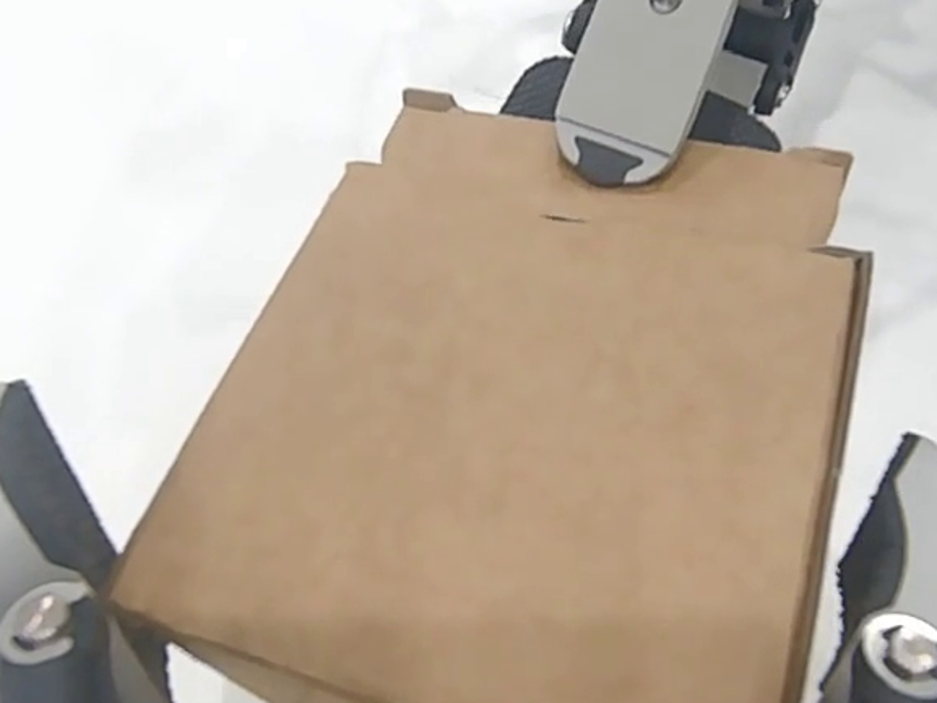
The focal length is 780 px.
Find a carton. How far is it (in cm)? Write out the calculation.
Pixel: (507, 474)
Edges: (255, 324), (829, 529)
Apparent span = sqrt((829 - 255)**2 + (529 - 324)**2) = 610 px
True span ~ 8.4 cm
Distance from the camera = focal length * true span / apparent span = 780 * 8.4 / 610 = 10.7 cm
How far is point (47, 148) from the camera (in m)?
0.265
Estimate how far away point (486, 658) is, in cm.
9.0
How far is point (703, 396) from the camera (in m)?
0.102
